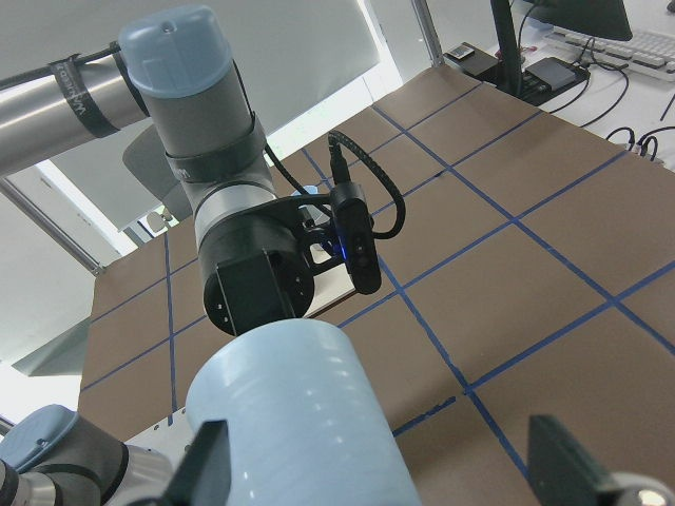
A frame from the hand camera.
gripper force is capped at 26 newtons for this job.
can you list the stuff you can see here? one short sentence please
there's a robot arm, a pale rounded cylinder, a brown surface with blue lines, some black cables, a keyboard and part of a monitor.
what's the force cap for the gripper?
26 newtons
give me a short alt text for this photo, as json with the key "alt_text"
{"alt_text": "robot arm above a brown work surface with a blue line grid"}
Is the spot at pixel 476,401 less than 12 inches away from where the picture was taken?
No
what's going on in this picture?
a grey robot arm with blue caps reaches over a brown surface marked with blue lines, with a pale rounded cylinder close to the camera.
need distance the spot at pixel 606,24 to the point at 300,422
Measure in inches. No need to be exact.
About 43 inches.
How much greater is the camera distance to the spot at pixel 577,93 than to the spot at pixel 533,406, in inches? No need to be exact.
Roughly 21 inches.
